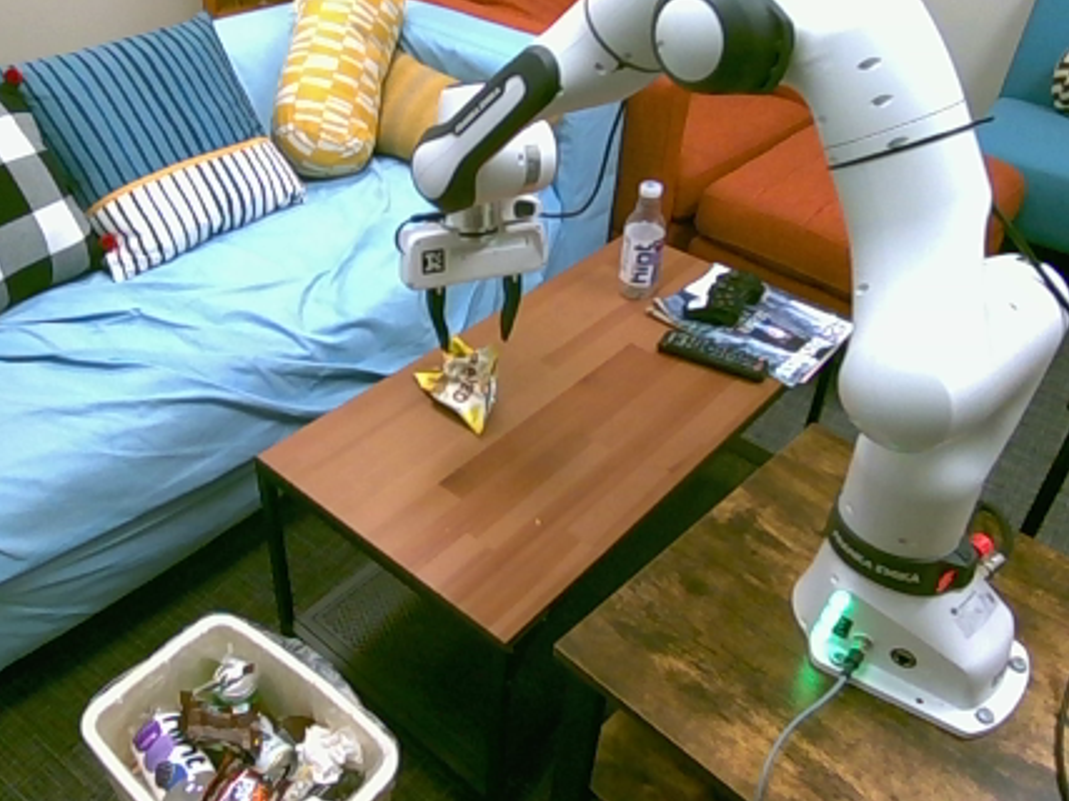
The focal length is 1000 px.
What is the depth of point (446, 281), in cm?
129.3
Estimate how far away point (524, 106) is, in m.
0.997
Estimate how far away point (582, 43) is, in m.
0.956
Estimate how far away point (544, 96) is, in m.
0.984
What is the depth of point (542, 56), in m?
0.978
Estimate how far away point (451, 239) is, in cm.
127.4
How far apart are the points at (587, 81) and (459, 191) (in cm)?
20.1
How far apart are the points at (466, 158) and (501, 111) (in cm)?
7.4
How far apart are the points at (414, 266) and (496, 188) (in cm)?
18.3
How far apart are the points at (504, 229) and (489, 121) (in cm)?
26.6
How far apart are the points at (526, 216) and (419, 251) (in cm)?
14.8
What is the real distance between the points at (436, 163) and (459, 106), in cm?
13.2
